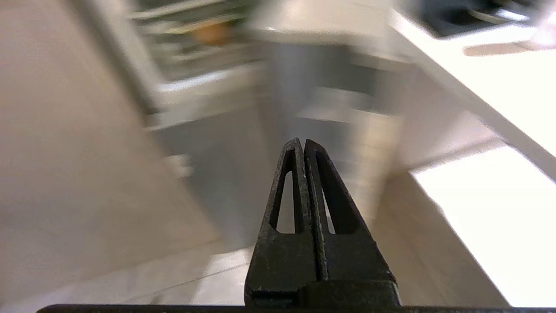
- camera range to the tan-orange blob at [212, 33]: 64 cm.
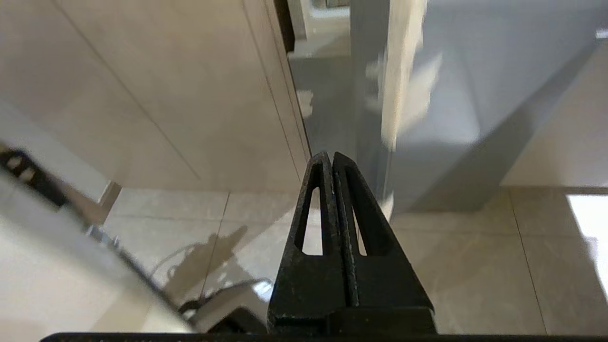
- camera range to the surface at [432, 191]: 114 cm.
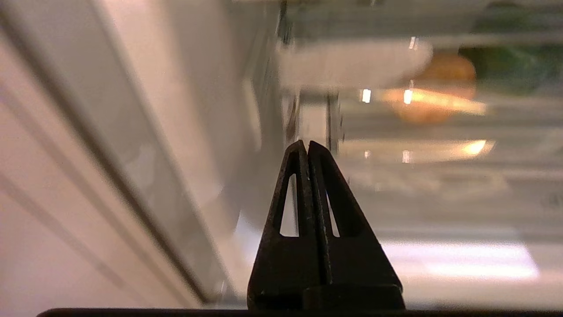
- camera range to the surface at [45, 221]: 22 cm.
